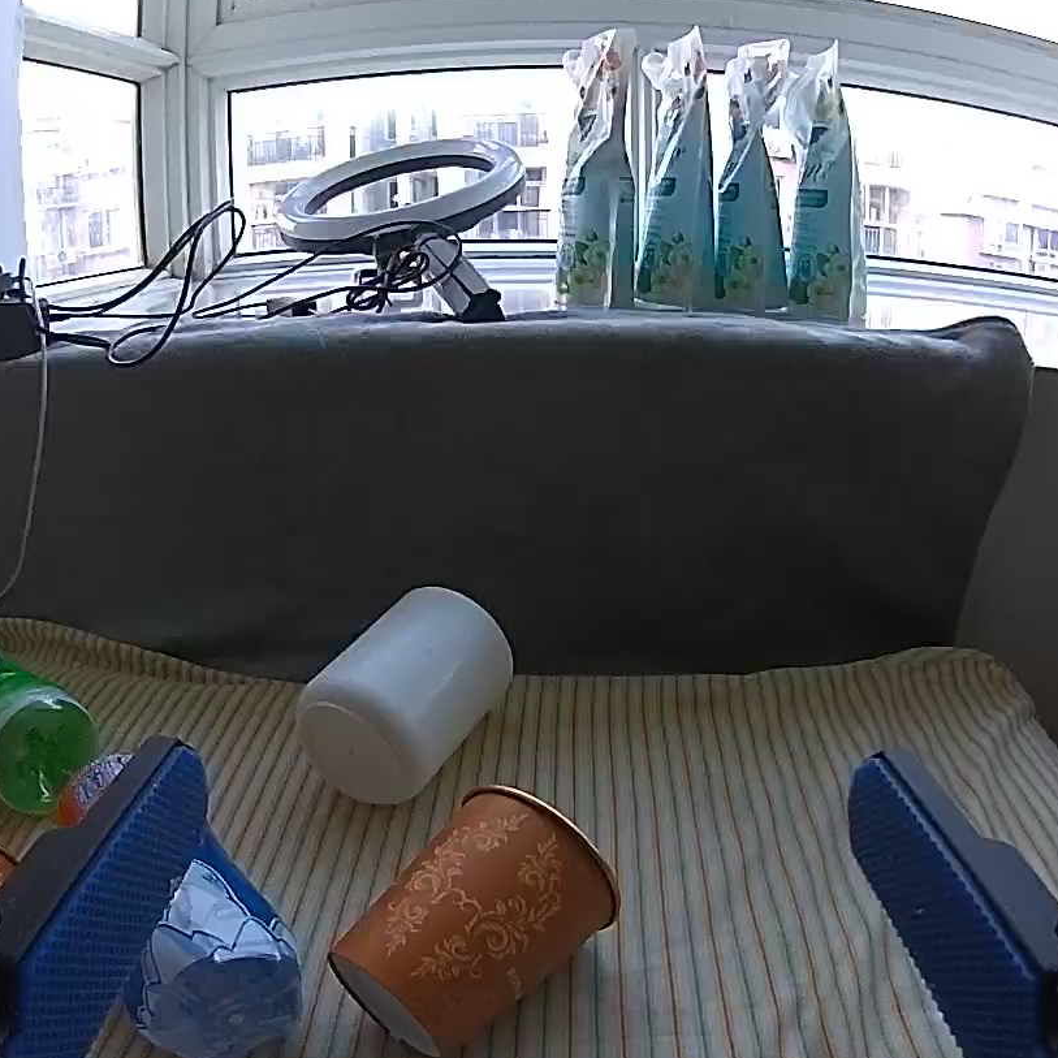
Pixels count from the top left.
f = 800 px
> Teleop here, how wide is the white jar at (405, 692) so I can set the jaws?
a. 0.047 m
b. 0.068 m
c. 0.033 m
b. 0.068 m
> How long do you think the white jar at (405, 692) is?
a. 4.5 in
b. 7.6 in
a. 4.5 in
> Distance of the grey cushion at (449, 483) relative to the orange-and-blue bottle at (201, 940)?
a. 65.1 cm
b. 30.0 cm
b. 30.0 cm
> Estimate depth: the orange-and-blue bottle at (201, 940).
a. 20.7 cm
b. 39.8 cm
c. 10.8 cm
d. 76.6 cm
a. 20.7 cm
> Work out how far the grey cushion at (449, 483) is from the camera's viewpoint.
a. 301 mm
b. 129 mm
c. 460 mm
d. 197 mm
c. 460 mm
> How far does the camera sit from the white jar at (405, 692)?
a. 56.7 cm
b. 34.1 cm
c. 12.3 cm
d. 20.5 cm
b. 34.1 cm
